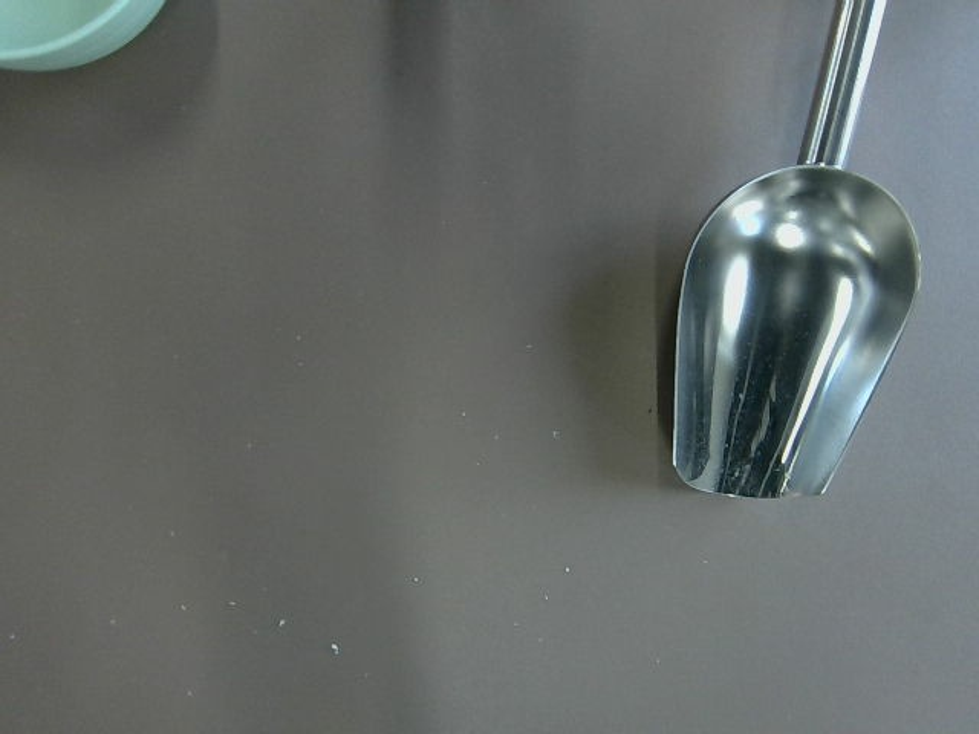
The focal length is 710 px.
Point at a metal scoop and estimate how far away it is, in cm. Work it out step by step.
Location: (800, 276)
Opposite edges: (715, 210), (913, 299)
Size in pixels = √((913 - 715)² + (299 - 210)²) = 217 px
True size ≈ 9.4 cm
Depth = focal length × true size / size in pixels = 710 × 9.4 / 217 = 30.8 cm
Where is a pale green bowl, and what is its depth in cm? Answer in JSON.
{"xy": [80, 34], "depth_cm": 26.1}
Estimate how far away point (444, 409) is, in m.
0.33
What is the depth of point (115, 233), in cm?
32.0
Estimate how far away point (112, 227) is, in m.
0.32
